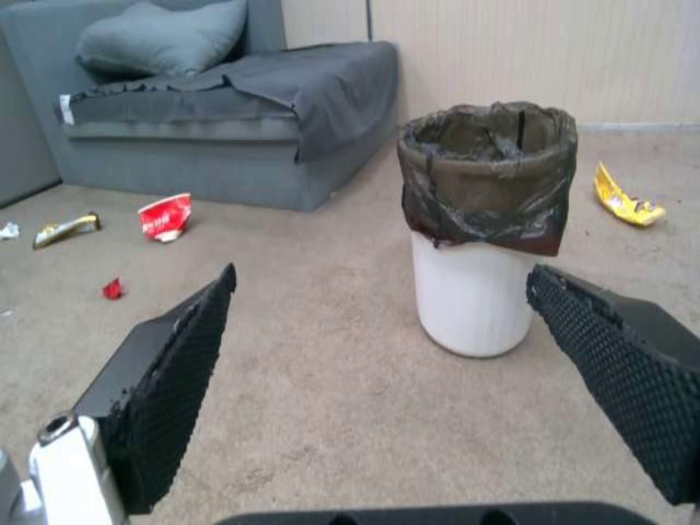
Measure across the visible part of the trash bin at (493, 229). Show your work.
Actual size ≈ 22.4 cm
Endpoints: (412, 234), (564, 225)
Size in the image = √((564 − 412)² + (234 − 225)²) = 152 px
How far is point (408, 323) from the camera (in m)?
0.69
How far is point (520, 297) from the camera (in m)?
0.57
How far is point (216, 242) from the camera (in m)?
1.06
